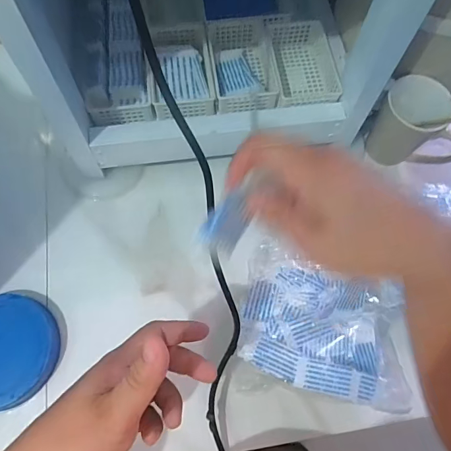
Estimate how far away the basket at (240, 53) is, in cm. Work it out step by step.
Edge pixels: (237, 18), (249, 111)
Real size ~ 12.0 cm
Size in pixels = sqrt((249 - 237)**2 + (111 - 18)**2) = 94 px
Focal length ~ 390 px
Distance from the camera = focal length * real size / size in pixels = 390 * 12.0 / 94 = 49.8 cm
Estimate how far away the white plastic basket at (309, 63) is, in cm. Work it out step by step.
Edge pixels: (299, 20), (310, 104)
Real size ~ 10.9 cm
Size in pixels = sqrt((310 - 299)**2 + (104 - 20)**2) = 85 px
Distance from the camera = focal length * real size / size in pixels = 390 * 10.9 / 85 = 50.0 cm
